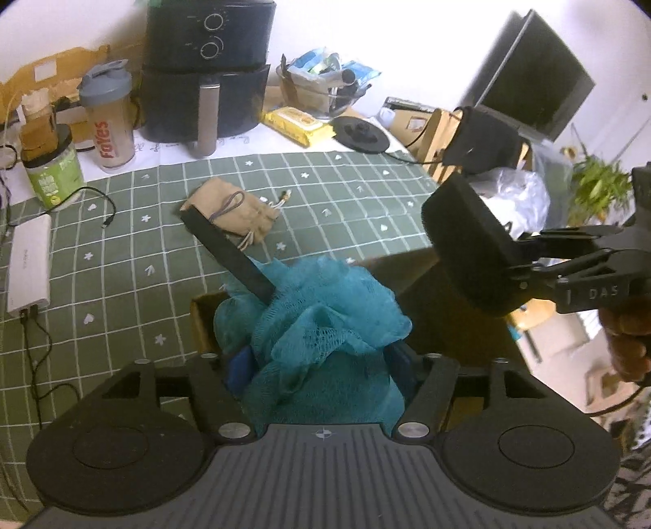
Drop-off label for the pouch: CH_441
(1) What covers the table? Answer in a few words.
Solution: Green checked cloth
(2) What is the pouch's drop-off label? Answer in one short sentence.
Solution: The pouch's drop-off label is CH_441.
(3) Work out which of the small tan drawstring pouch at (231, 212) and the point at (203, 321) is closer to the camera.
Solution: The point at (203, 321)
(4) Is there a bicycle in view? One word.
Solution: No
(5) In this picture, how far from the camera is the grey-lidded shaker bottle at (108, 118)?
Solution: Roughly 0.339 m
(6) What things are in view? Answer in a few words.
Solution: Air fryer, shaker bottle, drawstring pouch, blue mesh, monitor, plant
